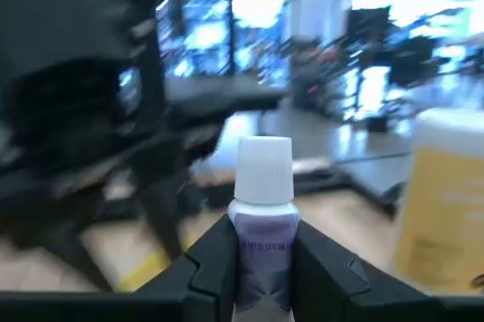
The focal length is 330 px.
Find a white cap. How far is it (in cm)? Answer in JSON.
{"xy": [264, 162], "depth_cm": 8.9}
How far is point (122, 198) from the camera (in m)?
0.610
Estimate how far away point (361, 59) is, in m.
4.241
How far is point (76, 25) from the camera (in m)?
0.128
